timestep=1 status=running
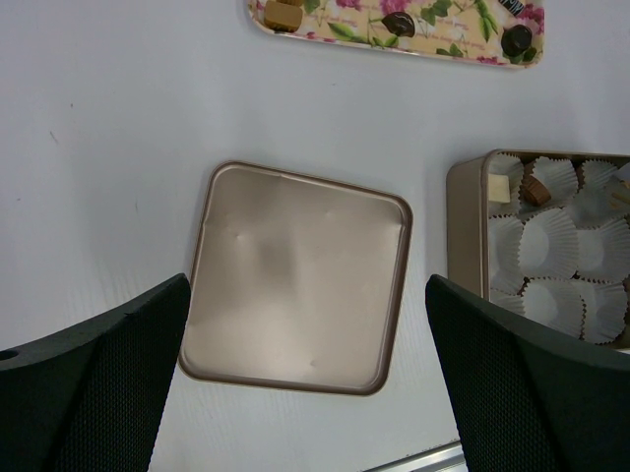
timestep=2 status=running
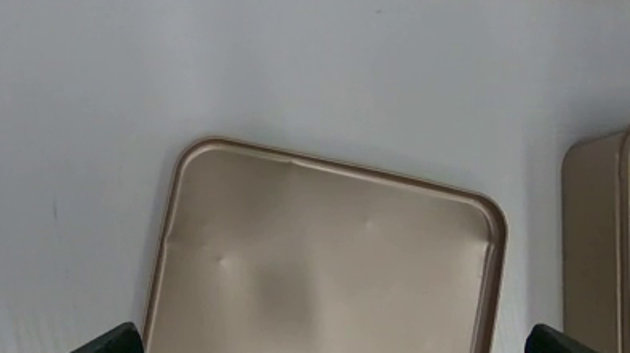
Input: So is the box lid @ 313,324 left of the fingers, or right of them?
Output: left
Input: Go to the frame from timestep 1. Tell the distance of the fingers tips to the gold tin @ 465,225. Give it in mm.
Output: 244 mm
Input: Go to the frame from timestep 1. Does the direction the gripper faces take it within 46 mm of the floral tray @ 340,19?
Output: yes
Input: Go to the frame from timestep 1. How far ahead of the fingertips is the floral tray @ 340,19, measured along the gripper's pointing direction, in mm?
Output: 298 mm
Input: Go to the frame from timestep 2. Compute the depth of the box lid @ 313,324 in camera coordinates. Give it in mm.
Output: 342 mm
